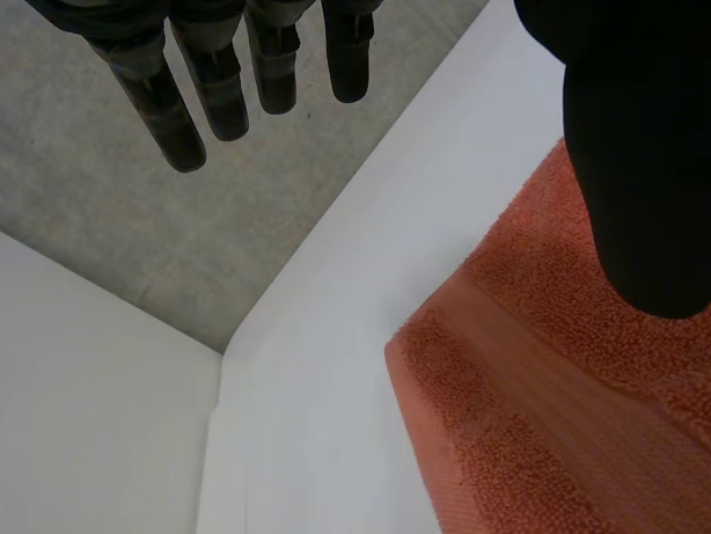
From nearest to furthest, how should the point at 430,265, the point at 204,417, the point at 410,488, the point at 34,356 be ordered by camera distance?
the point at 410,488 → the point at 430,265 → the point at 34,356 → the point at 204,417

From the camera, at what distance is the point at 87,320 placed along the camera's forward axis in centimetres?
53.8

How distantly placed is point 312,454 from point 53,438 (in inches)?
9.00

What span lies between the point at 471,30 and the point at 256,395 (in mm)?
526

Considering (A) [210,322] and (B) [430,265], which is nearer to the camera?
(B) [430,265]

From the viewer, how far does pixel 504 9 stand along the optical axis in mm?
530

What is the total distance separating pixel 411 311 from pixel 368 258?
0.12 metres

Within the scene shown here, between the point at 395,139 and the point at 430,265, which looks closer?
the point at 430,265

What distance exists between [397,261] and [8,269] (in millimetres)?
475

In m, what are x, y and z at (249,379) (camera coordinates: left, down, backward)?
(0.115, 0.122, -0.494)

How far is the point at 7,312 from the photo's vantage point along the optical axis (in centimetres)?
47.1

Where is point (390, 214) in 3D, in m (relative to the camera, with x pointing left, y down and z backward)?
(-0.034, -0.050, -0.438)

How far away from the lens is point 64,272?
0.59 m

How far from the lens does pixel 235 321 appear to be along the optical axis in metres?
0.68

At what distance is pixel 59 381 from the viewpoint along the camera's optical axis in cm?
42.8

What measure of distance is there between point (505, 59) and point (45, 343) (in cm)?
53.3

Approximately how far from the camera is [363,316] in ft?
1.17

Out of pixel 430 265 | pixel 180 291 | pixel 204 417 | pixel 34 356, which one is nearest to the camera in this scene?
pixel 430 265

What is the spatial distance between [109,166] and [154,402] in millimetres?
309

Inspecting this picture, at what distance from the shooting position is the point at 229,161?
2.011 ft

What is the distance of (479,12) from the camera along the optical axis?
621mm

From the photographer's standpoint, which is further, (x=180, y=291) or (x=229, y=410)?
(x=180, y=291)

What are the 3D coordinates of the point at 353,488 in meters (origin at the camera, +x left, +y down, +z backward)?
(0.001, 0.120, -0.245)
